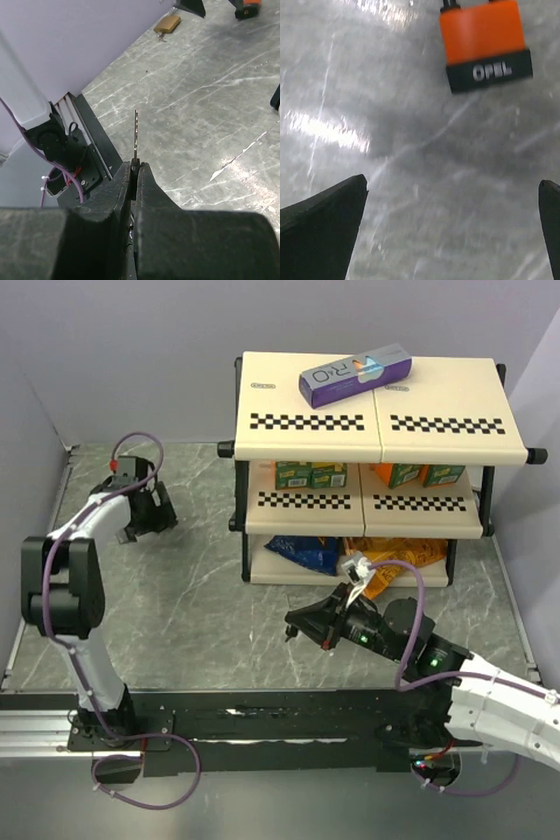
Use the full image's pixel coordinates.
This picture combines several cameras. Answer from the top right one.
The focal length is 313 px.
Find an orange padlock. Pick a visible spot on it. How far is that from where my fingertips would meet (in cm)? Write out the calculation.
Where the fingertips would meet: at (451, 184), depth ≈ 14.9 cm
Orange padlock: at (484, 33), depth ≈ 15.9 cm
Ahead = object depth - fingertip depth = 15.9 - 14.9 = 1.0 cm
Right of the fingertips ≈ 1.6 cm
Down from the fingertips ≈ -7.6 cm
Straight-line distance = √(ahead² + right² + down²) = √(1.0² + 1.6² + (-7.6)²) = 7.8 cm
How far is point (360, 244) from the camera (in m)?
0.216
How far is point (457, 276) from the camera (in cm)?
23.3
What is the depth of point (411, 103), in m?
0.188
